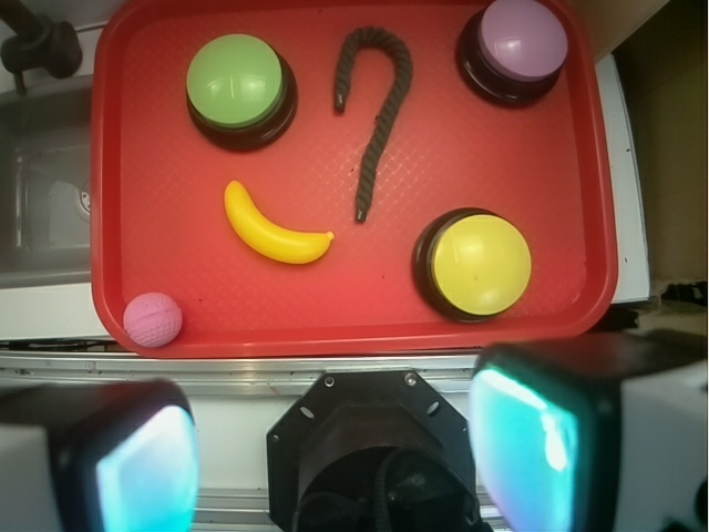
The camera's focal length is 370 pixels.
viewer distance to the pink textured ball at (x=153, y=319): 266 millimeters
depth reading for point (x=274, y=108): 278 millimeters
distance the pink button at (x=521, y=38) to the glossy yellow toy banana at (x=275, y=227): 248 millimeters
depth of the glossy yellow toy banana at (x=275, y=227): 287 millimeters
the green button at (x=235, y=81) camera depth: 266 millimeters
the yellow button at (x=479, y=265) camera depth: 261 millimeters
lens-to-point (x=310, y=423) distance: 281 millimeters
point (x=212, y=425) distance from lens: 301 millimeters
